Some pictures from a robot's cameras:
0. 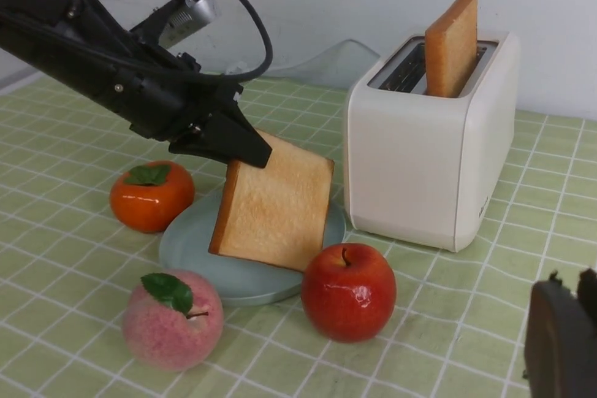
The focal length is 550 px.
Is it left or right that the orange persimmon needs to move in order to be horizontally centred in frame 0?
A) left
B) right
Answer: B
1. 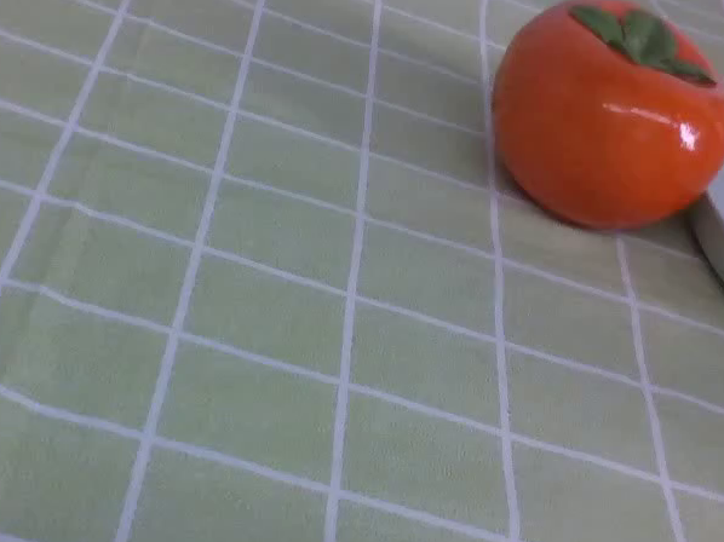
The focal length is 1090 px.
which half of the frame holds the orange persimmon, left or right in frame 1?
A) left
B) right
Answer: B
